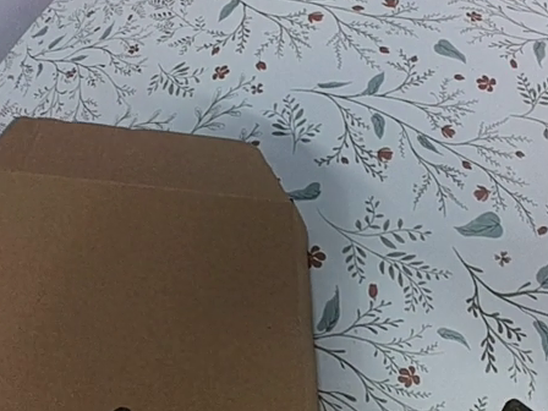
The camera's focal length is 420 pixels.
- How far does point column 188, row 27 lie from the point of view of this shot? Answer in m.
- 0.414 meters.
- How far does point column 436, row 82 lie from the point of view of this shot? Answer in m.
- 0.314 meters.
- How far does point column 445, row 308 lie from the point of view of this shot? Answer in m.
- 0.251 meters.
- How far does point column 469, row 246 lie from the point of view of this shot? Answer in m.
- 0.261 meters.
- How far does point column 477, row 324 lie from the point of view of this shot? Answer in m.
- 0.241 meters.
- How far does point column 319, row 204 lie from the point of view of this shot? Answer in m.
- 0.302 meters.
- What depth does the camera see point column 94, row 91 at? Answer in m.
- 0.419 meters.
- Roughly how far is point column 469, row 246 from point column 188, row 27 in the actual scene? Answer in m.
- 0.348 meters.
